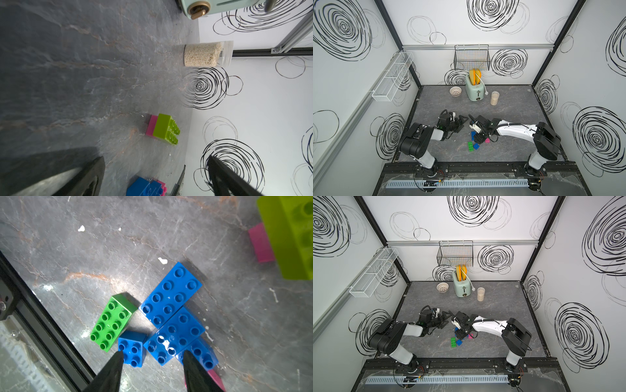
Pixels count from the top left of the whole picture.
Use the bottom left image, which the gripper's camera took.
Okay, and how long is the blue building block near (171, 300)? Report lengths in centimetres. Just the number.
Answer: 6.4
For my lab report, what is the width of the blue building block near (171, 300)? Report lengths in centimetres. Just the number.
Answer: 3.1
How far is the blue building block near (171, 300) from where the picture was taken? Report lengths in centimetres. Just the number.
Answer: 11.3
